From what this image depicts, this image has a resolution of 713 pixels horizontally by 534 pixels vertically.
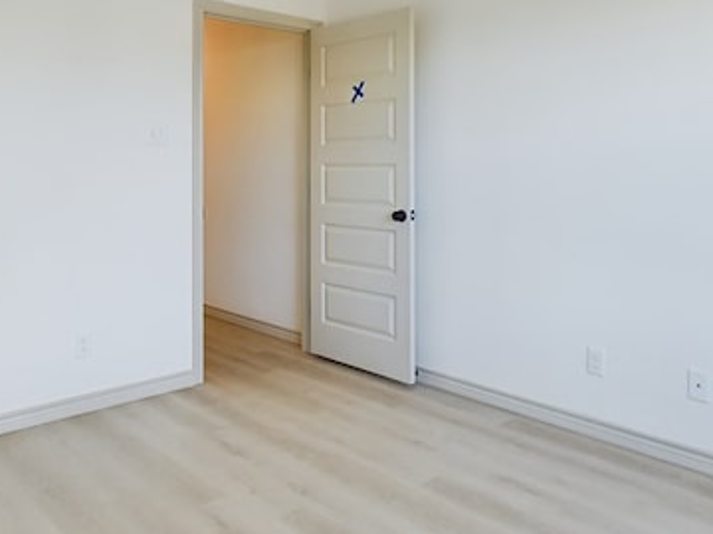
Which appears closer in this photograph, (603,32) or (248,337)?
(603,32)

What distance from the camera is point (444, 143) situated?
148 inches

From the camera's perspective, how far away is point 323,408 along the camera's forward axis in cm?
358

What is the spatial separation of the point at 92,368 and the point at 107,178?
0.98m

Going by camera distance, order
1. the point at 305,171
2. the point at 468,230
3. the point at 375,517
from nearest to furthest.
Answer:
the point at 375,517
the point at 468,230
the point at 305,171

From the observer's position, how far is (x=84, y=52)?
321 cm

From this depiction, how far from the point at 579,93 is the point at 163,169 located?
2.16m

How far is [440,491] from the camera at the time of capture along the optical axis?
2.74 m

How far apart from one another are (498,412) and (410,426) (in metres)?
0.52

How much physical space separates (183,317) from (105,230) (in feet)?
2.28

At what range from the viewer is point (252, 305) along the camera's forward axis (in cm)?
518

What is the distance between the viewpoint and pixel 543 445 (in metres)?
3.21

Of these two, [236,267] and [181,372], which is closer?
[181,372]

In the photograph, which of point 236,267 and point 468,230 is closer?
point 468,230

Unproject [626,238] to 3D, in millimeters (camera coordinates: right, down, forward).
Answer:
(1194, -138, 3124)

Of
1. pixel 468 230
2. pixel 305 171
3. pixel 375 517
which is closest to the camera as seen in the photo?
pixel 375 517

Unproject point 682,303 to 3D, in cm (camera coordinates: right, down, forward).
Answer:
(136, 14, 299)

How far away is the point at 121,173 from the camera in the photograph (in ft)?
11.3

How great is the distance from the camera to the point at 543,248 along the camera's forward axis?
11.2ft

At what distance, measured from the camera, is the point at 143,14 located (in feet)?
11.2

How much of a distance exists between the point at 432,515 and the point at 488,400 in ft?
4.10

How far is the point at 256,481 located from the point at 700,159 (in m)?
2.22

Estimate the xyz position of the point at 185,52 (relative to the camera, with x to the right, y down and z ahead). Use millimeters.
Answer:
(-953, -1195, 3612)
